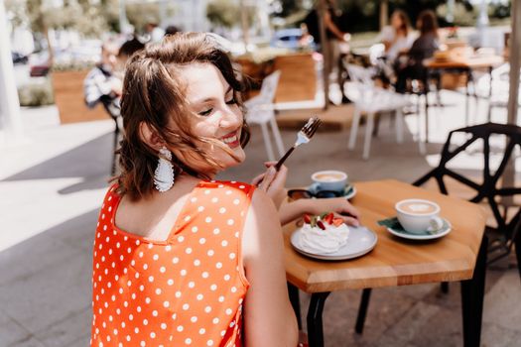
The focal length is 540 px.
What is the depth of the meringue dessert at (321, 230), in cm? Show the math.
Endpoints: (299, 231), (349, 231)
Real size ≈ 13.8 cm
Size in the image = 349 - 299 = 50 px
Depth = focal length × real size / size in the image = 540 × 13.8 / 50 = 149.0 cm
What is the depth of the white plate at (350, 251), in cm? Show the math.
Endpoints: (290, 244), (377, 241)
Real size ≈ 24.4 cm
Size in the image = √((377 - 290)² + (244 - 241)²) = 87 px
Depth = focal length × real size / size in the image = 540 × 24.4 / 87 = 151.4 cm
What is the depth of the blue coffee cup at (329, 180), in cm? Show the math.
Endpoints: (310, 178), (348, 181)
Real size ≈ 13.6 cm
Size in the image = √((348 - 310)² + (181 - 178)²) = 38 px
Depth = focal length × real size / size in the image = 540 × 13.6 / 38 = 193.3 cm
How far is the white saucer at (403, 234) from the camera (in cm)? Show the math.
Endpoints: (382, 225), (451, 227)
Real size ≈ 20.0 cm
Size in the image = √((451 - 382)² + (227 - 225)²) = 69 px
Depth = focal length × real size / size in the image = 540 × 20.0 / 69 = 156.5 cm
